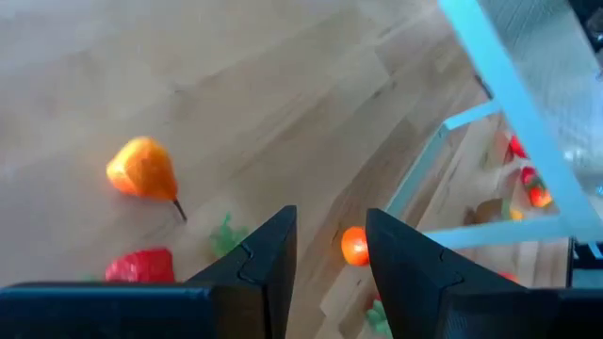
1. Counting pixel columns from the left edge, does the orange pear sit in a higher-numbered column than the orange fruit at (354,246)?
no
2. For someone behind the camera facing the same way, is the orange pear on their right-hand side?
no
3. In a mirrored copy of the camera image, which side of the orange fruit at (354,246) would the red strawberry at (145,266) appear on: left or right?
right
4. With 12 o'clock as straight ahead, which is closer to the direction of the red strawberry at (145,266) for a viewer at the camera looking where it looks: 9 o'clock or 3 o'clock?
9 o'clock
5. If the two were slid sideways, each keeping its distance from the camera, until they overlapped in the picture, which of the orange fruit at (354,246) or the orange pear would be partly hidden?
the orange fruit
